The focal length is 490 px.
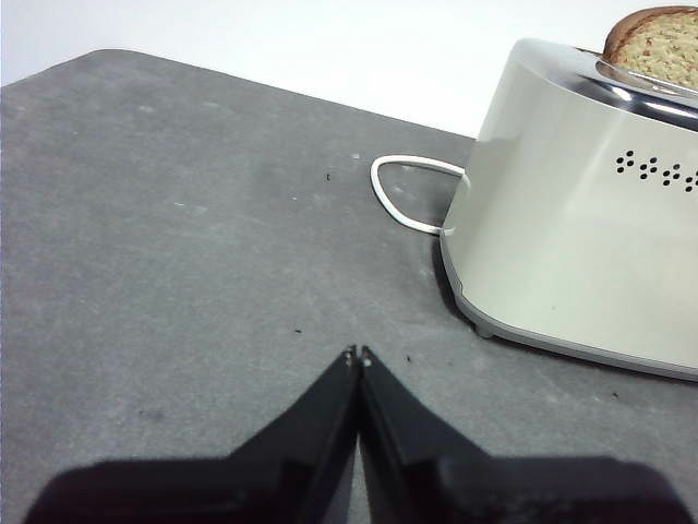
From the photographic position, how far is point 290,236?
40.8 cm

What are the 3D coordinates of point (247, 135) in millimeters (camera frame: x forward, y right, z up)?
(566, -125, 145)

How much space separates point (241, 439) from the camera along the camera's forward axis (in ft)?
0.803

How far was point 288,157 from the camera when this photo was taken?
54.2cm

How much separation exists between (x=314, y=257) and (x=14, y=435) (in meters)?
0.224

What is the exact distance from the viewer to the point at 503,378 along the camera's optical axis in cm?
32.5

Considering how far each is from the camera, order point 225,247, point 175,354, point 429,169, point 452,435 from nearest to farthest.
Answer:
point 452,435
point 175,354
point 225,247
point 429,169

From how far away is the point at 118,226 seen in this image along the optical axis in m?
0.366

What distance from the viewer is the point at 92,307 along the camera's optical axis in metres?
0.295

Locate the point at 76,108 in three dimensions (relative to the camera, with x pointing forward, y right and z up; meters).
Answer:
(0.520, -0.292, 0.161)

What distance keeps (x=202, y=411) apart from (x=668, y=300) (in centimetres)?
28.4

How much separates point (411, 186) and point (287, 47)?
329 mm

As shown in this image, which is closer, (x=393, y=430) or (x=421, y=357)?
(x=393, y=430)

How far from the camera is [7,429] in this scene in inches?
8.74

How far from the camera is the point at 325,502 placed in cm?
8.3

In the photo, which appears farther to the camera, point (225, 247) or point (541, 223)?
point (225, 247)

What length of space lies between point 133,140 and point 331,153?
0.211 metres
